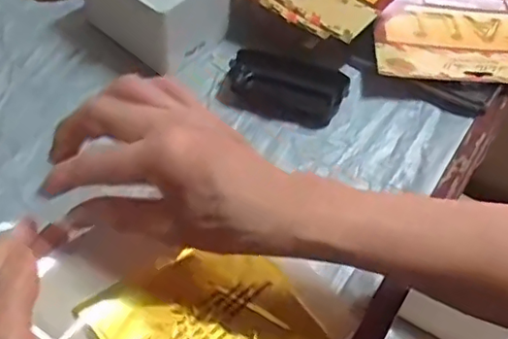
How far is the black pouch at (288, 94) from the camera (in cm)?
55.0
